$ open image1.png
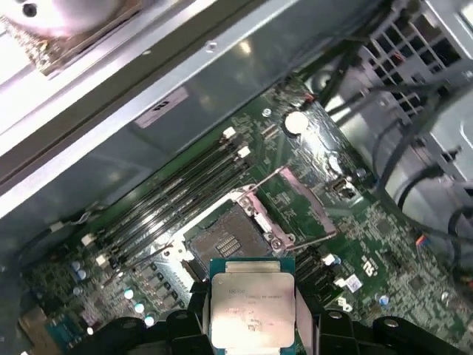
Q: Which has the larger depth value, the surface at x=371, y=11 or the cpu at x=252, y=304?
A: surface at x=371, y=11
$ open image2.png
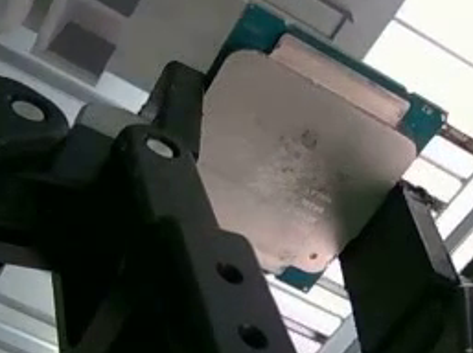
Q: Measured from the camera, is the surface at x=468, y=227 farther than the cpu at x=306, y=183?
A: yes
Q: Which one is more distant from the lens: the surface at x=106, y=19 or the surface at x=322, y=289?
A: surface at x=322, y=289
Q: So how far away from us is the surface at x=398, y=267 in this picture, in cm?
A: 13.5
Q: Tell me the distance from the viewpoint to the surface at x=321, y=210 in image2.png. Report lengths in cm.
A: 14.9
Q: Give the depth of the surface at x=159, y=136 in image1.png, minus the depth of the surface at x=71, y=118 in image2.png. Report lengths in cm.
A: -20.1
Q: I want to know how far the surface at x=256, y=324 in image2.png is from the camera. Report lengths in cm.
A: 7.9
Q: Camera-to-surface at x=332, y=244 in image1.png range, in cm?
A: 26.3
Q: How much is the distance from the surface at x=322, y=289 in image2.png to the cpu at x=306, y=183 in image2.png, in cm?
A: 30.9
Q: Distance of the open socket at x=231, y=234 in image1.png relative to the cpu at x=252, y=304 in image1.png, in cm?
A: 11.4
